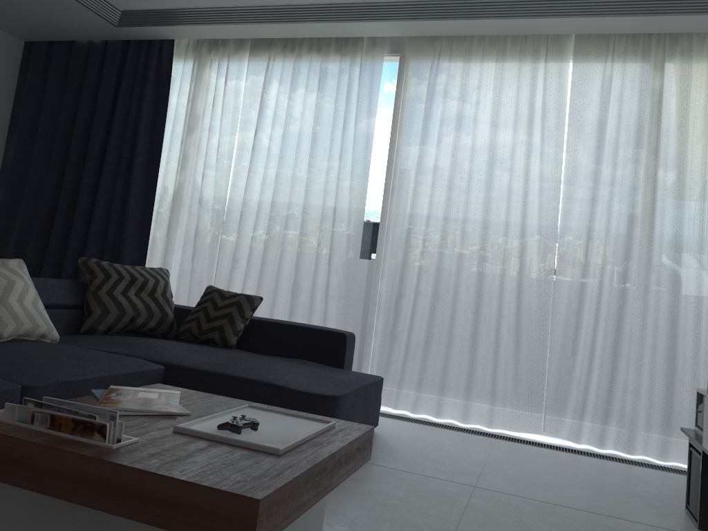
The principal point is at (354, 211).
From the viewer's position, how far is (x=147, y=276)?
3.79m

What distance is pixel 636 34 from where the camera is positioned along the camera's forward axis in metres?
3.89

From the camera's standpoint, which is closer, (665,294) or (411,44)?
(665,294)

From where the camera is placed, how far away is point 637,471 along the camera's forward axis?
3.18 m

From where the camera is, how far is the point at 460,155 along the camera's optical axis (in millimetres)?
4090

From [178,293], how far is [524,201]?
262 centimetres

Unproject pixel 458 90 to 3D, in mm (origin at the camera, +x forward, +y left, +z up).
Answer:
(4187, -718, 828)

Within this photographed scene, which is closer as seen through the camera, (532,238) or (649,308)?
(649,308)

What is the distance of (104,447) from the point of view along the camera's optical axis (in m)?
1.35

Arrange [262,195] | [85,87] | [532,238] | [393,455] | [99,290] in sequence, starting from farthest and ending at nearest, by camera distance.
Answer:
[85,87]
[262,195]
[532,238]
[99,290]
[393,455]

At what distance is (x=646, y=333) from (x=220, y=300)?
100.0 inches

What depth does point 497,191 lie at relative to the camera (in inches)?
158

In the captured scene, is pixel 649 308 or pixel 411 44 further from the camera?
pixel 411 44

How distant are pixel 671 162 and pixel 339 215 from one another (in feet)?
7.06

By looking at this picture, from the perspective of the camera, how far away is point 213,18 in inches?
173

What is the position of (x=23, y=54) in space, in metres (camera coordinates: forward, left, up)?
(5.41, 2.92, 1.39)

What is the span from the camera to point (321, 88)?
4510 mm

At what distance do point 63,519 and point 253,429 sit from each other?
481 millimetres

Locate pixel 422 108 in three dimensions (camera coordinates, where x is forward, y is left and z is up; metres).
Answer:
(4.28, -0.48, 0.72)

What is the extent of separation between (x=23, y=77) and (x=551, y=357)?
193 inches

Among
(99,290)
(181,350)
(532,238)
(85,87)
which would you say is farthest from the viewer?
(85,87)

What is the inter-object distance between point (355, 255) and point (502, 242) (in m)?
1.02

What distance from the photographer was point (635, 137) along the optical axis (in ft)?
12.3
